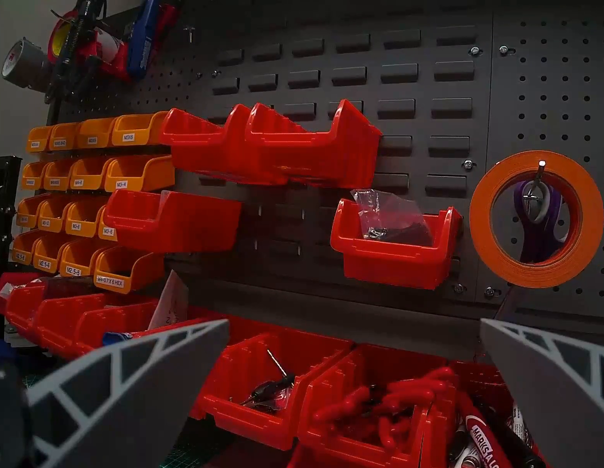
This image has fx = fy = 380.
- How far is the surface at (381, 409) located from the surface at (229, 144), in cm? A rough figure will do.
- 31 cm or so.
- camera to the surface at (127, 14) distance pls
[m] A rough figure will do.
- Approximately 0.78 m.
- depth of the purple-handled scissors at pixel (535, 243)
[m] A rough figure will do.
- Roughly 0.34 m from the viewpoint.
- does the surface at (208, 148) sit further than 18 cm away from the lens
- Yes.
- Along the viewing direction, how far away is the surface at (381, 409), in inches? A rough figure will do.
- 13 in from the camera.
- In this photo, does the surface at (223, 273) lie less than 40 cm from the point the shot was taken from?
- No.
